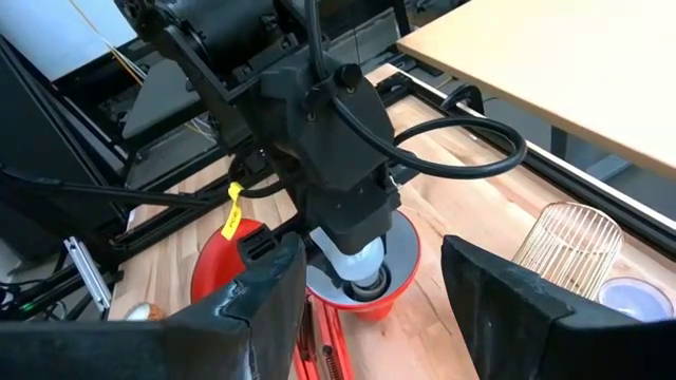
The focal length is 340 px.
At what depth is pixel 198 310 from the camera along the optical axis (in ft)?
0.199

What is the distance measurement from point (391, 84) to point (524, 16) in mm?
403

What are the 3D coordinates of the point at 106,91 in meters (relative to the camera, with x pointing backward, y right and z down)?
(-2.661, -1.883, -0.806)

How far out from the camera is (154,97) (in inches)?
41.52

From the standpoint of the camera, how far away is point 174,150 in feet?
9.802

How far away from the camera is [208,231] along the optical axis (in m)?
0.678

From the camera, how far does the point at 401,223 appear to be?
13.97 inches

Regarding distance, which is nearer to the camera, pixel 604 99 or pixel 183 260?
pixel 604 99

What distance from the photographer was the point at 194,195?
72.9 centimetres

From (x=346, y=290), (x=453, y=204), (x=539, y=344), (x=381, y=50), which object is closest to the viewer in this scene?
(x=539, y=344)

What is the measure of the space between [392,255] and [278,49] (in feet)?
0.696

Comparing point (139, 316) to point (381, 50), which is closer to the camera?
point (139, 316)

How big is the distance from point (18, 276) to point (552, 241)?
11.451 feet

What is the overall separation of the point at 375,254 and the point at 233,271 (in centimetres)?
19.6

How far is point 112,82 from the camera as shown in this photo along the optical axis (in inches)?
103.16

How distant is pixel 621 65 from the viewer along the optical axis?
59.1 centimetres

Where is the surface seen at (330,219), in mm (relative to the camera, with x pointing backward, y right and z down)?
(-258, -11, 19)

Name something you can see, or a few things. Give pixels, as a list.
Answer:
- wire cage [576,248]
